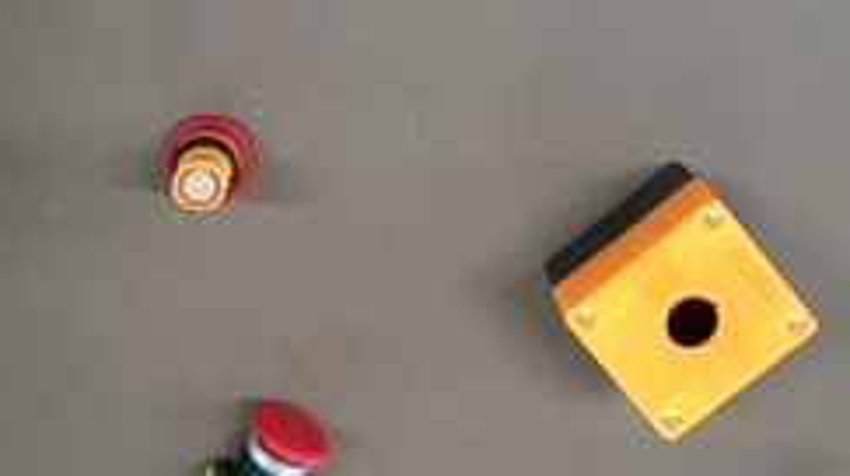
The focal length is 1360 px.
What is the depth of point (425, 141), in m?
0.58
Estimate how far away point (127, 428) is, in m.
0.60
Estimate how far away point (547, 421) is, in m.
0.61
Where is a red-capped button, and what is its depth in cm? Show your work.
Location: (281, 425)
Opposite edges: (260, 404), (319, 463)
Size in pixels = sqrt((319 - 260)^2 + (463 - 404)^2) = 83 px
Actual size: about 3.6 cm
Depth = focal length * actual size / size in pixels = 1360 * 3.6 / 83 = 59.0 cm
